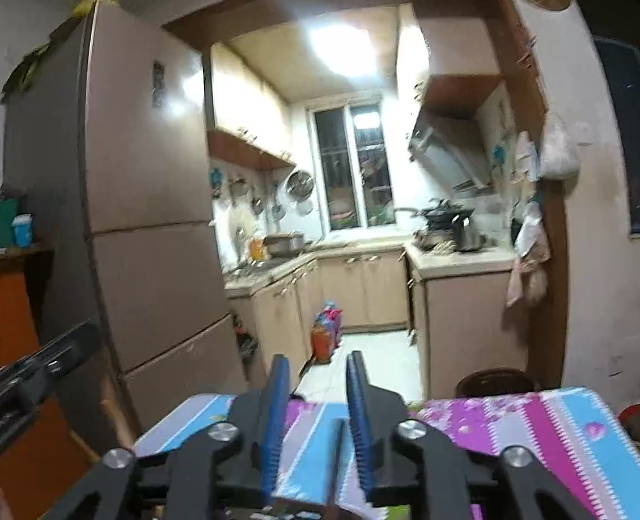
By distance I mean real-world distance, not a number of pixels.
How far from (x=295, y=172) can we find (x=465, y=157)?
186.0cm

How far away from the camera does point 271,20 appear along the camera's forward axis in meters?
1.386

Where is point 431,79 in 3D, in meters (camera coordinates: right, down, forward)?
(0.525, -0.862, 1.434)

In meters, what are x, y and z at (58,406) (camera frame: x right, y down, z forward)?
(-0.753, 0.406, 0.718)

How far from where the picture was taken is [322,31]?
2.005 meters

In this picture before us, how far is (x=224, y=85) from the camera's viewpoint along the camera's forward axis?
1.905 metres

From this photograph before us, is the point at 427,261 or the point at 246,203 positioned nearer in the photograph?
the point at 427,261

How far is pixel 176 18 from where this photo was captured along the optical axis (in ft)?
4.183

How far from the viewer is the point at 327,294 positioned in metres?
3.070

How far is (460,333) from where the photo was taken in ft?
4.919

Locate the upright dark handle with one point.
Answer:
(337,463)

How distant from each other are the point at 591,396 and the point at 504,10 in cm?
145.4

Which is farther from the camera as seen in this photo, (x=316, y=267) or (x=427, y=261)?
(x=316, y=267)

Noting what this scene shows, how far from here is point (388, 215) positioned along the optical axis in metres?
3.461

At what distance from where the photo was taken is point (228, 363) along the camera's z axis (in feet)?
3.935

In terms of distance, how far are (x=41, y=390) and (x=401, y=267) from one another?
9.524ft

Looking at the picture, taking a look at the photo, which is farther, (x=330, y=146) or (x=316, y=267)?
(x=330, y=146)

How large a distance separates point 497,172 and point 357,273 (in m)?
1.537
